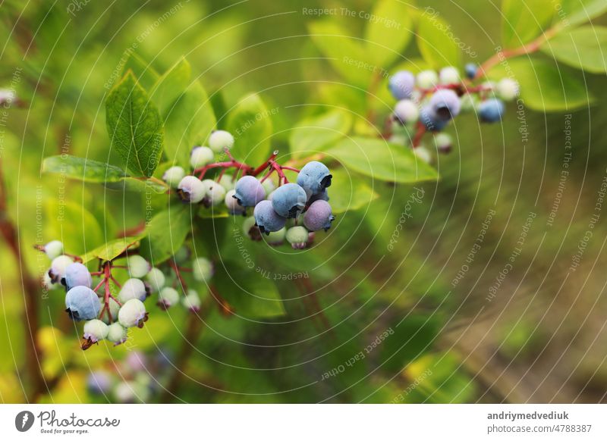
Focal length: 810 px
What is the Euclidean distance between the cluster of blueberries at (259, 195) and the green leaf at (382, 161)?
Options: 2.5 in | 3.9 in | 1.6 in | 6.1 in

2.5 in

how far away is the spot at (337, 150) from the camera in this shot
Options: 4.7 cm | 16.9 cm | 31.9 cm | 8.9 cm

31.9 cm

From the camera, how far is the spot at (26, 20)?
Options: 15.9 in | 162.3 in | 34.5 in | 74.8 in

15.9 in

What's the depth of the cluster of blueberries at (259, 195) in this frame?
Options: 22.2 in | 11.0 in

11.0 in

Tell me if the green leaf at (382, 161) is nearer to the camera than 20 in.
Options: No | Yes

Yes

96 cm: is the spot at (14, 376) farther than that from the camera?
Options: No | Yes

No

